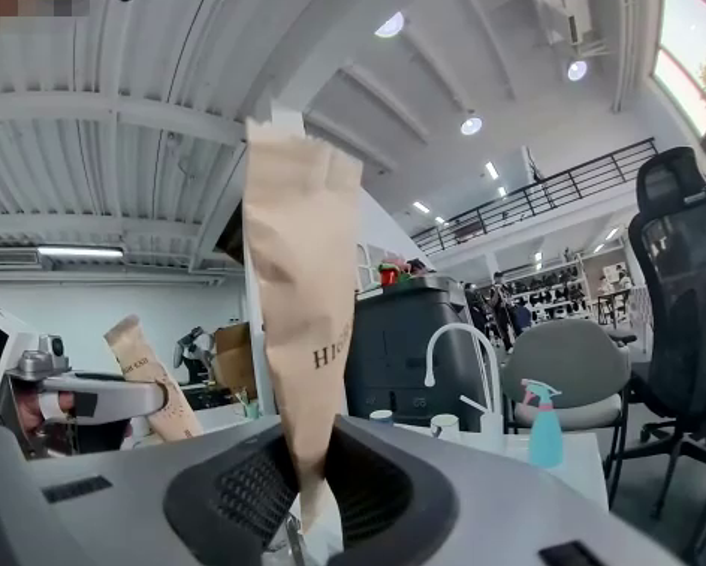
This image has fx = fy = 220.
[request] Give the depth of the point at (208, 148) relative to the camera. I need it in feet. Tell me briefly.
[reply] Close to 5.6 ft.
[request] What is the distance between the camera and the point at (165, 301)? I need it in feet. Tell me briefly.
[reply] Roughly 10.8 ft from the viewpoint.
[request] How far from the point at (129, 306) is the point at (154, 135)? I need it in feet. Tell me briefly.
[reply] Estimated: 10.3 ft.
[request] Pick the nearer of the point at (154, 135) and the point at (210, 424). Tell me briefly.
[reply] The point at (210, 424).
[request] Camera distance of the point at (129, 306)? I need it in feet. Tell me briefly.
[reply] I'd say 9.2 ft.
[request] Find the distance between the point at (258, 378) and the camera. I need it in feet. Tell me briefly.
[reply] That's 5.1 ft.
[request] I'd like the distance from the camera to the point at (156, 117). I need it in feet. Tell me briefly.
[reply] Somewhere near 3.5 ft.
